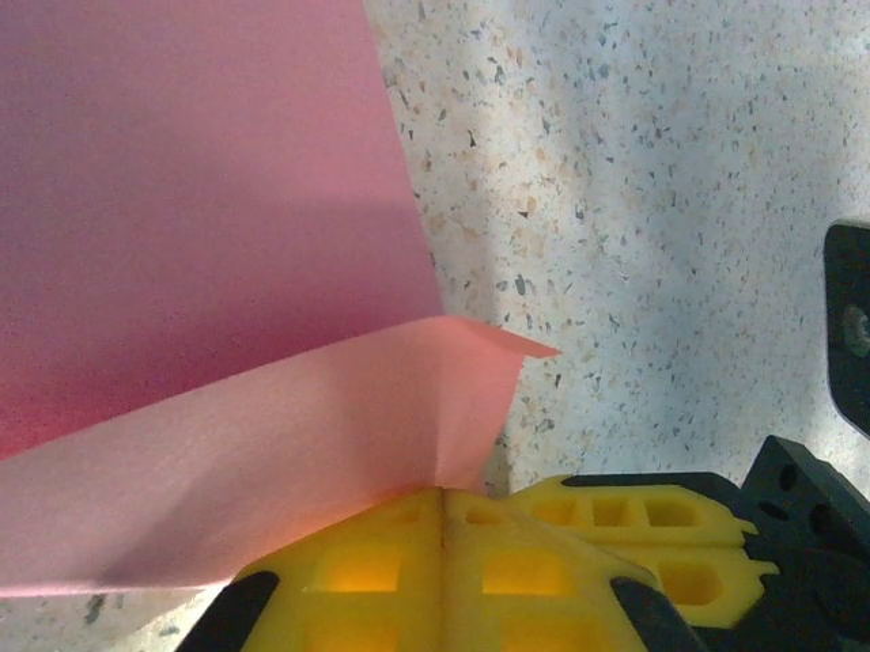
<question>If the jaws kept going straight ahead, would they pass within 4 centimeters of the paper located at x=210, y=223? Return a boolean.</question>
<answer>False</answer>
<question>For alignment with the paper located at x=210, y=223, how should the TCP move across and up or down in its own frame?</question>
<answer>3.5 centimeters to the left / 5.1 centimeters up.</answer>
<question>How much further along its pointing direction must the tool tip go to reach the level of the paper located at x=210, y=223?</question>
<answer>0.9 centimeters.</answer>
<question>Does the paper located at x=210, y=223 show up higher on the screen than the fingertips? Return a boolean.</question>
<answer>True.</answer>
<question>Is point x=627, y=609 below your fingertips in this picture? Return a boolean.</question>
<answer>True.</answer>
